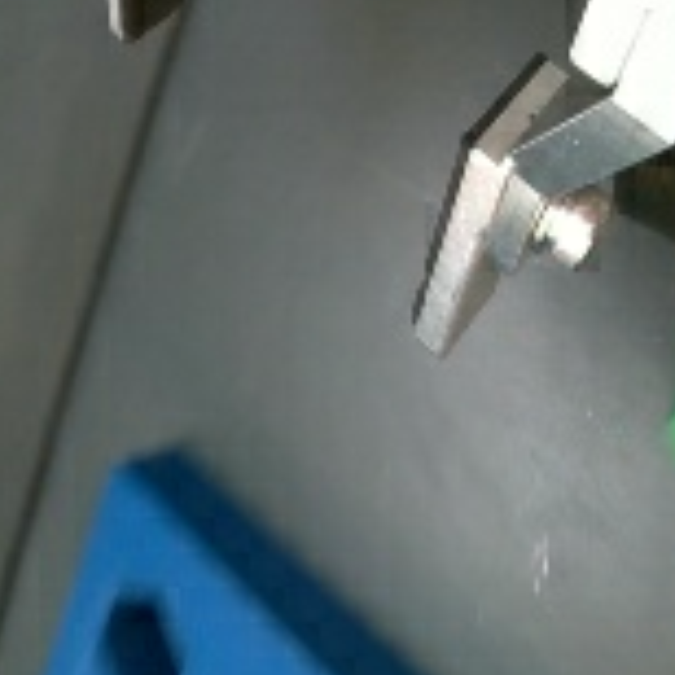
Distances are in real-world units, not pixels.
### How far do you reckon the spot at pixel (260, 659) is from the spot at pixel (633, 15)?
22.1 cm.

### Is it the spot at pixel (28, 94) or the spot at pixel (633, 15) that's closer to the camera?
The spot at pixel (633, 15).

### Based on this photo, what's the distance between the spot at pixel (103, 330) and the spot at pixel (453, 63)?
20.1 cm.

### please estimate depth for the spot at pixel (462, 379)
28.6 cm.

